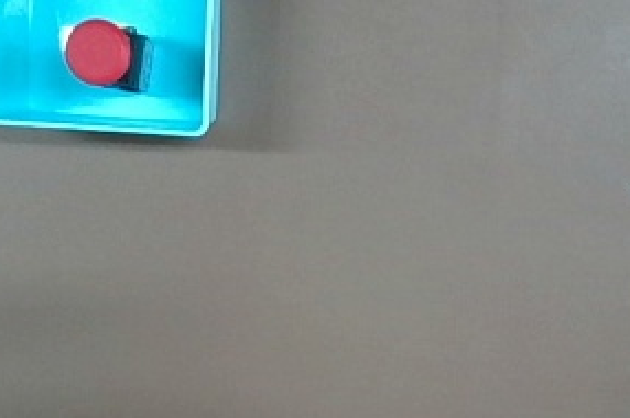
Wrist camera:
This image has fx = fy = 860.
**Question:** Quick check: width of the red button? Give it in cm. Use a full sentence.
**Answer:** A gripper closing on the red button needs an opening of about 3.7cm.

